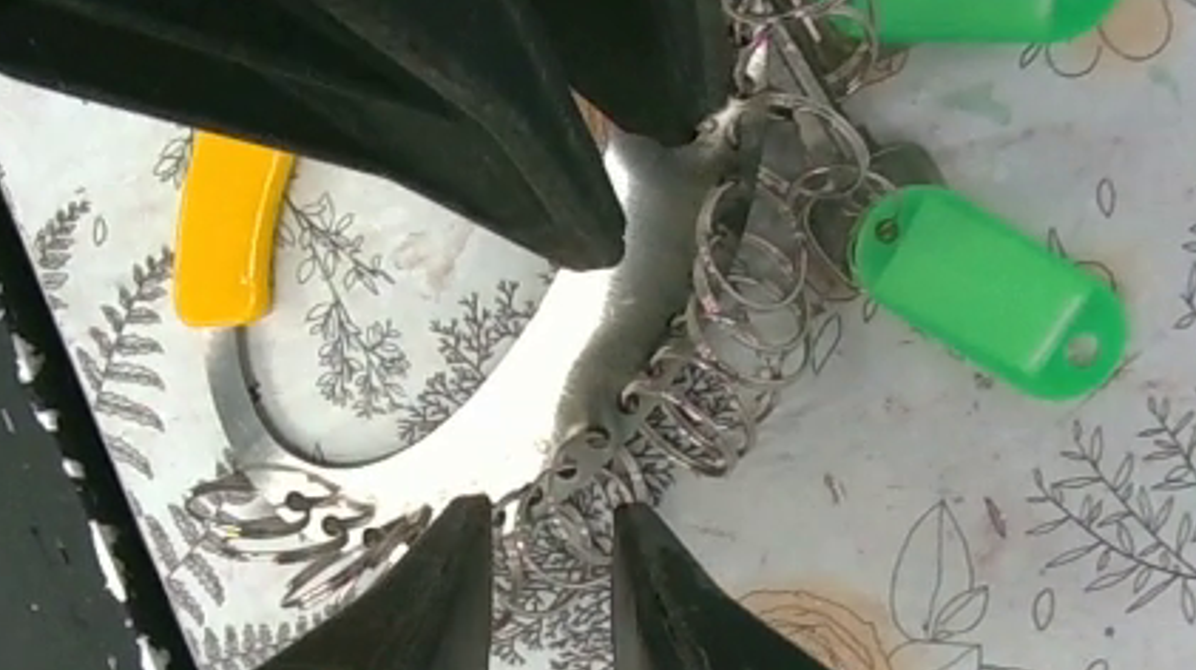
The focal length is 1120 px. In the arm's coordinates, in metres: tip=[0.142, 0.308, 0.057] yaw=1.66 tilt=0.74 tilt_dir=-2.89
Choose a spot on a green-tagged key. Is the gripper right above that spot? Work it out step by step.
Green-tagged key: at (947, 265)
Where the gripper would land: (594, 446)
Offset right in the picture ≈ 0.058 m
Offset up in the picture ≈ 0.033 m
Picture right, in the arm's axes = (cos(yaw), sin(yaw)) = (cos(1.66), sin(1.66)) = (-0.089, 0.996)
Picture up, in the arm's axes = (-sin(yaw), cos(yaw)) = (-0.996, -0.089)
Move = offset right × picture right + offset up × picture up = 0.058 × (-0.089, 0.996) + 0.033 × (-0.996, -0.089) = (-0.038, 0.055) m
New position = tip + move = (0.142, 0.308) + (-0.038, 0.055) = (0.104, 0.363) m
Distance to move = √((-0.038)² + 0.055²) = 0.067 m
Lined up (within 0.02 m)? 0.067 ≥ 0.02, so no
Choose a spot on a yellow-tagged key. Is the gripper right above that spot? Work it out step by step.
Yellow-tagged key: at (234, 194)
Where the gripper would land: (594, 446)
Offset right in the picture ≈ -0.062 m
Offset up in the picture ≈ 0.045 m
Picture right, in the arm's axes = (cos(yaw), sin(yaw)) = (cos(1.66), sin(1.66)) = (-0.089, 0.996)
Picture up, in the arm's axes = (-sin(yaw), cos(yaw)) = (-0.996, -0.089)
Move = offset right × picture right + offset up × picture up = -0.062 × (-0.089, 0.996) + 0.045 × (-0.996, -0.089) = (-0.039, -0.066) m
New position = tip + move = (0.142, 0.308) + (-0.039, -0.066) = (0.103, 0.242) m
Distance to move = √((-0.039)² + (-0.066)²) = 0.077 m
Lined up (within 0.02 m)? 0.077 ≥ 0.02, so no
